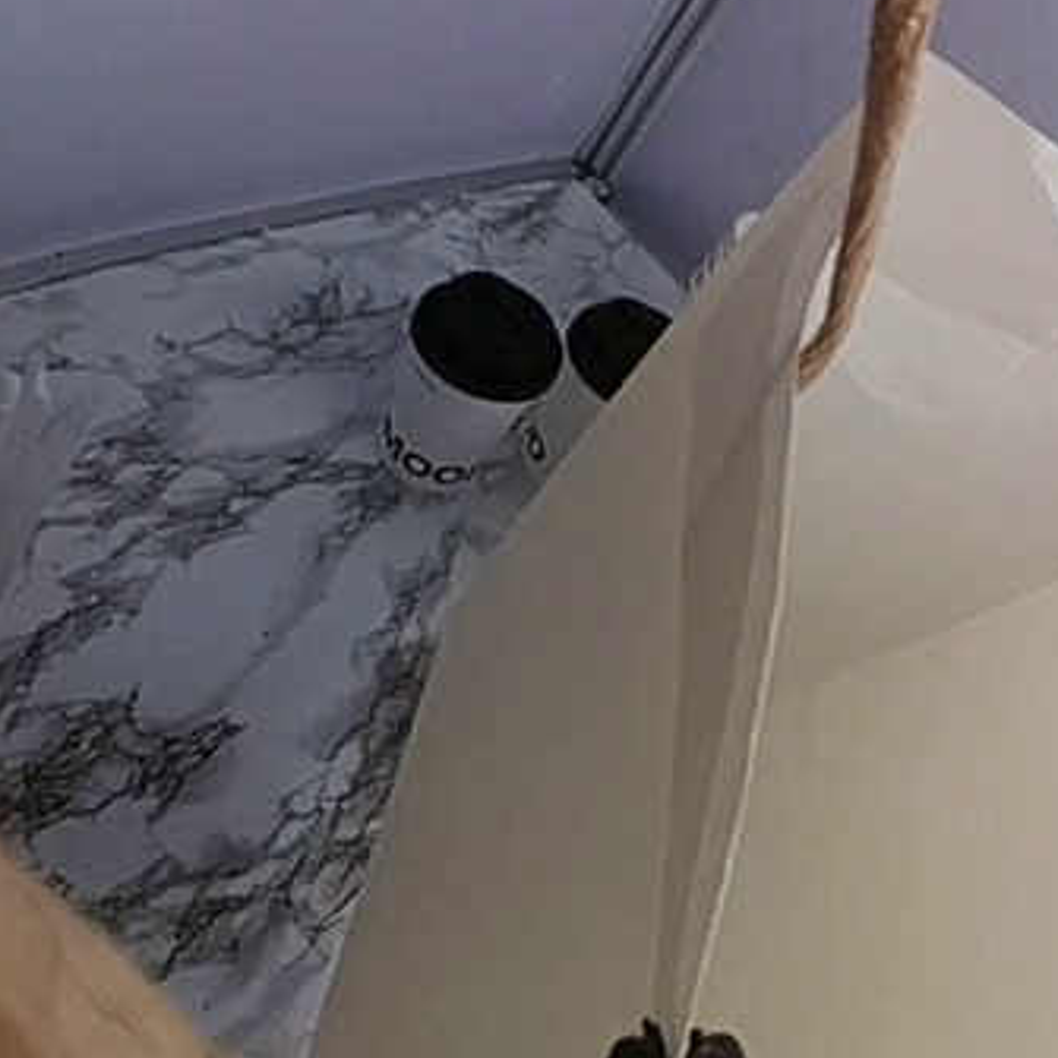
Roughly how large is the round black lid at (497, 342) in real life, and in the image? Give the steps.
Actual span ~ 8.7 cm
Endpoints: (421, 297), (553, 376)
Span in the image = sqrt((553 - 421)**2 + (376 - 297)**2) = 154 px
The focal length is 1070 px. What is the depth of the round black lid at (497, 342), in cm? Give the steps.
Depth = focal length * actual span / span in the image = 1070 * 8.7 / 154 = 60.4 cm
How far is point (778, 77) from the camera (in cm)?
88.7
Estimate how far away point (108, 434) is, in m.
0.553
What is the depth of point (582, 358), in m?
0.623
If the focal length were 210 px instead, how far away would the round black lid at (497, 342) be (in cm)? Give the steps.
Depth = focal length * actual span / span in the image = 210 * 8.7 / 154 = 11.9 cm
